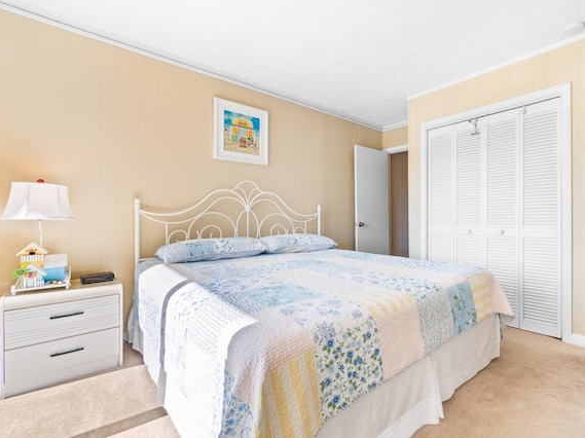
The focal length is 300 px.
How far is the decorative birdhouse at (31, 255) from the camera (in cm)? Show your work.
Edge pixels: (16, 253), (47, 253)
Real size ≈ 20.9 cm
Size in pixels = 47 - 16 = 31 px
Distance from the camera = focal length * real size / size in pixels = 300 * 20.9 / 31 = 202.3 cm
